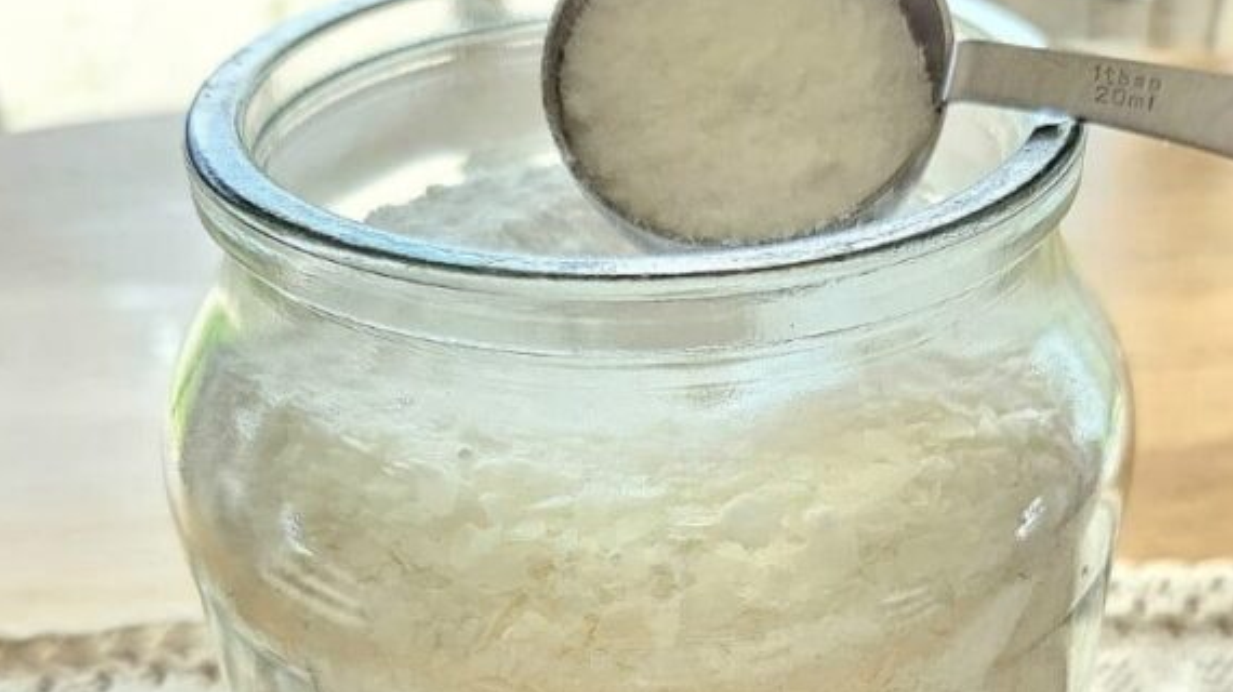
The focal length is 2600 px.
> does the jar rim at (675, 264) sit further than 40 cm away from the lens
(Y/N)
N
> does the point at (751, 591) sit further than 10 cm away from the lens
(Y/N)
Y
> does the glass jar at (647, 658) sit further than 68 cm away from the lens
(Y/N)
N
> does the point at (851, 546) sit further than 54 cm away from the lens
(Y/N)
N
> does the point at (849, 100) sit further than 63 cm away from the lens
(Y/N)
N
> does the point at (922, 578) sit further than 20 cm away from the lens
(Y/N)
Y
